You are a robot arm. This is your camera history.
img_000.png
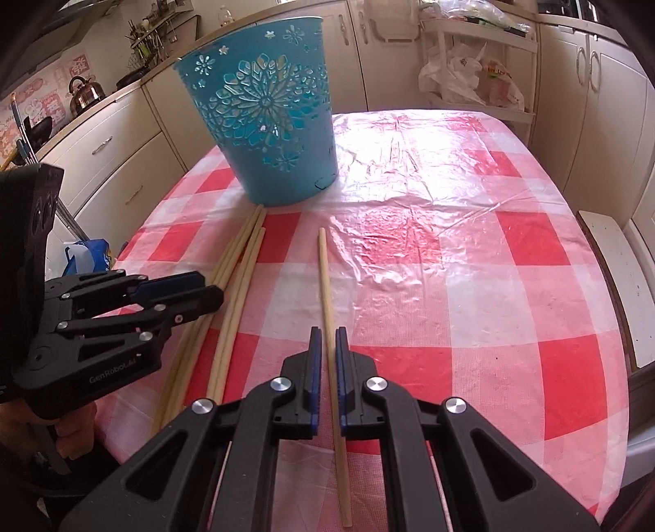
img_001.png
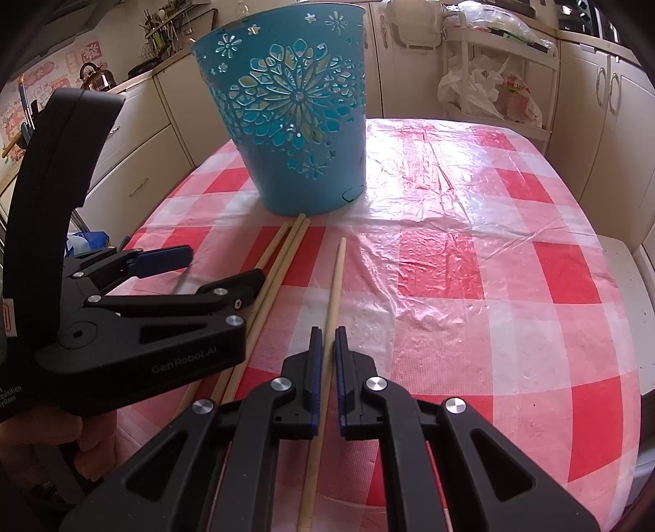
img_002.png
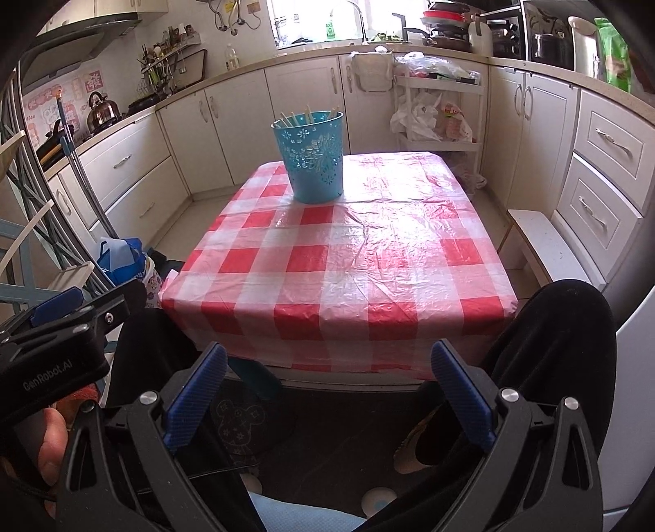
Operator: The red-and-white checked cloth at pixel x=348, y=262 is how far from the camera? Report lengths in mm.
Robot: around 341 millimetres
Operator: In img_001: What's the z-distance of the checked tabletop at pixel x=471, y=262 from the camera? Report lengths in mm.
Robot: around 147 millimetres
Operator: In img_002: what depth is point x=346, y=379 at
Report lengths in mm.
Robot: around 642 millimetres
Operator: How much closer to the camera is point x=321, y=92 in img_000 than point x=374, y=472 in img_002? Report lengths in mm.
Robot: 299 millimetres
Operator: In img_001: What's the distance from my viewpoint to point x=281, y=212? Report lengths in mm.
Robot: around 203 millimetres
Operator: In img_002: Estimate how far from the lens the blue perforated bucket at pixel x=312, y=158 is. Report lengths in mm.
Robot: around 389 millimetres
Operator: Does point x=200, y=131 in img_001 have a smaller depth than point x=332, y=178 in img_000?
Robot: no
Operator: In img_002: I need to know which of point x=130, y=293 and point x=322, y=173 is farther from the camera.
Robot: point x=322, y=173
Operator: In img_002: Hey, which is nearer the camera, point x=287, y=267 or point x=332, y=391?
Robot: point x=287, y=267
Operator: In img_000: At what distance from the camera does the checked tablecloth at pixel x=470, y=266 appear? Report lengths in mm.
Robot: around 145 millimetres
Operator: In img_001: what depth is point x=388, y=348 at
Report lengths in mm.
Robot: around 123 millimetres
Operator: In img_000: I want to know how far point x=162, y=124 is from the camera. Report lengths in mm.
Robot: around 1001 millimetres
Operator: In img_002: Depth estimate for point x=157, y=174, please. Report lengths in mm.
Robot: around 1167 millimetres
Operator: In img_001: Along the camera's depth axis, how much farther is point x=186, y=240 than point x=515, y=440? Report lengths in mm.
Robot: around 135 millimetres
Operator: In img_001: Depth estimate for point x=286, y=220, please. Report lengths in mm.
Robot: around 202 millimetres
